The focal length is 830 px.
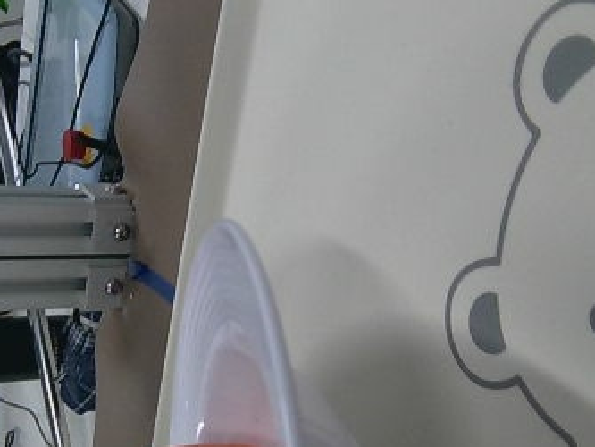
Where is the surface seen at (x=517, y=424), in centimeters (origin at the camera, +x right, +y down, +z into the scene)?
(5.8, 5.3, 22.0)

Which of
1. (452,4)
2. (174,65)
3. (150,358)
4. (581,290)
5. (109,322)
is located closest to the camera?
(581,290)

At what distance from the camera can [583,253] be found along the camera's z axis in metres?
0.20

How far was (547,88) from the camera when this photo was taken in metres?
0.22

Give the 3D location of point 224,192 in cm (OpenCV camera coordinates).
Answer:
(-3.2, -1.4, 36.3)

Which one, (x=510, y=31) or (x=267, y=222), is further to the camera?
(x=267, y=222)

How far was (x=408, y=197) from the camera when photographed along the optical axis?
0.854 ft

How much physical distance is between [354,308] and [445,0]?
0.10 metres

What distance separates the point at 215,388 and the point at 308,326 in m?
0.04

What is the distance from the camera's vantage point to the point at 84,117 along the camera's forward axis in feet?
2.56

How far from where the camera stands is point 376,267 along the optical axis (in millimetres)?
273

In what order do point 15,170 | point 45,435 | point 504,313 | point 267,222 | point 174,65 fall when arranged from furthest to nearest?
point 45,435
point 15,170
point 174,65
point 267,222
point 504,313

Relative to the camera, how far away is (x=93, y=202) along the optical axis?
44.2 centimetres

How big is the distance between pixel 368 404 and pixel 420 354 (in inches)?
1.23

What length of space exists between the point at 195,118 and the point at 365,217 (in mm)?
141

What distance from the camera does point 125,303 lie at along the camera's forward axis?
46.5 centimetres

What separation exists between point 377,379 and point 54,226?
23.3cm

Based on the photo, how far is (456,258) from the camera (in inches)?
9.52

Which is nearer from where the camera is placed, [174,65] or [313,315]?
[313,315]

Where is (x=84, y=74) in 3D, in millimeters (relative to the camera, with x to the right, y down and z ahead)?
(-197, -138, 764)

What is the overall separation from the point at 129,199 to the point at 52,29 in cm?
49.8

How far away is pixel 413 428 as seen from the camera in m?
0.25

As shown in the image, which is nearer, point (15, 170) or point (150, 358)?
point (150, 358)
